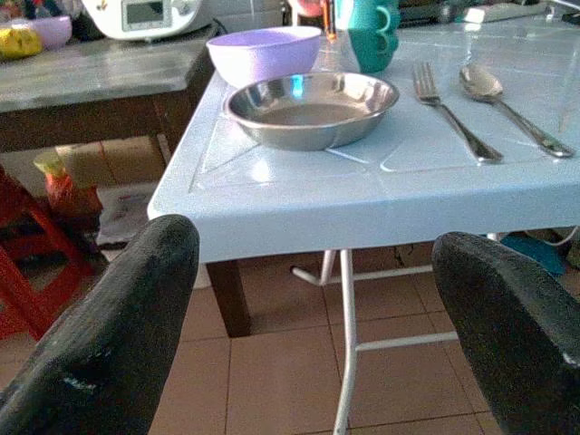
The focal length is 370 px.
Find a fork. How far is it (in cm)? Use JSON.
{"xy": [426, 90], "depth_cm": 39.5}
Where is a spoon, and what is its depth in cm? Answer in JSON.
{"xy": [484, 88], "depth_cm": 37.8}
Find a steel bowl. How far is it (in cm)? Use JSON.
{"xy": [314, 111], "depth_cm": 37.6}
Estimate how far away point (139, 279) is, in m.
0.07
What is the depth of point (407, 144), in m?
0.31
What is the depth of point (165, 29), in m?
0.86
